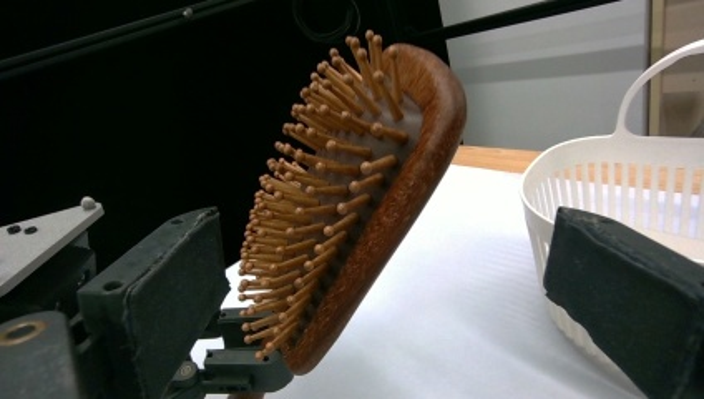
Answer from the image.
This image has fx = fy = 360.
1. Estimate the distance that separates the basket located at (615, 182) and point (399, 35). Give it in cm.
around 126.2 cm
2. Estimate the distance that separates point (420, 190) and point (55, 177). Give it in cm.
around 120.8 cm
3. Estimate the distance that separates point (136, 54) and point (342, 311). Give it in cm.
around 117.3 cm
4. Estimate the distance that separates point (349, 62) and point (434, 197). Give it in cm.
around 113.6 cm
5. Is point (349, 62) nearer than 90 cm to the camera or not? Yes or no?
no
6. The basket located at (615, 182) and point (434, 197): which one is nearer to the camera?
the basket located at (615, 182)
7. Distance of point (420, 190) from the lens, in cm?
around 9.4 cm
